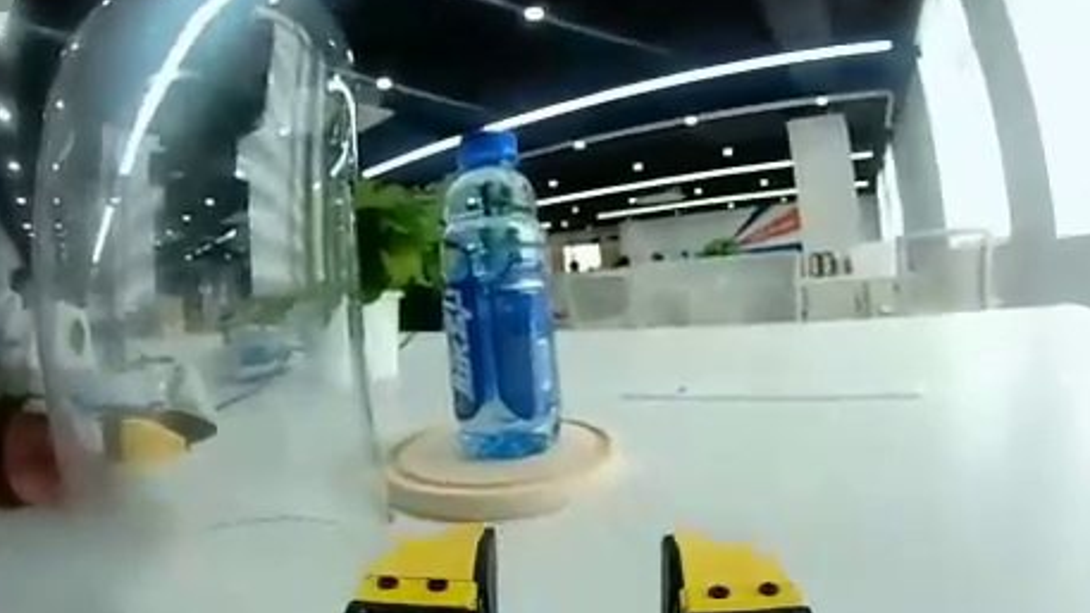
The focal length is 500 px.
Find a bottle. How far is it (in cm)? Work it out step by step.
Location: (499, 327)
Edge pixels: (444, 299), (547, 291)
Size in pixels = sqrt((547 - 444)^2 + (299 - 291)^2) = 103 px
True size: about 6.3 cm
Depth = focal length * true size / size in pixels = 500 * 6.3 / 103 = 30.6 cm
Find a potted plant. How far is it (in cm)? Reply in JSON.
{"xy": [399, 227], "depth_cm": 63.9}
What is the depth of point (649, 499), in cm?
26.0
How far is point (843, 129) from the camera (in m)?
4.472
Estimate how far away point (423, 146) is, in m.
4.870
